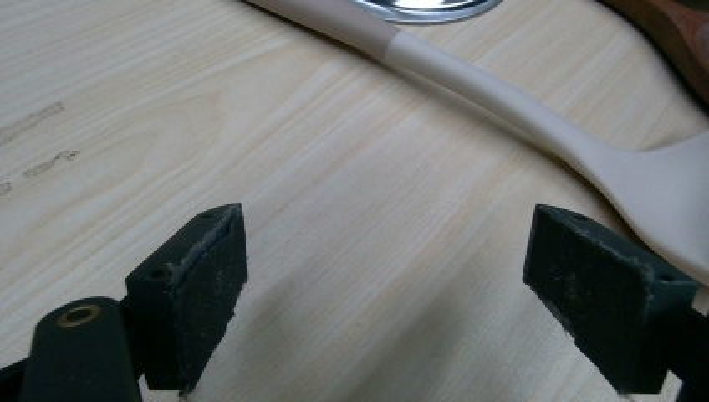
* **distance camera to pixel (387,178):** 14.4 cm.
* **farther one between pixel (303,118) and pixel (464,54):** Pixel (464,54).
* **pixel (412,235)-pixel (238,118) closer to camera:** Pixel (412,235).
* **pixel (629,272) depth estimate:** 6.5 cm.
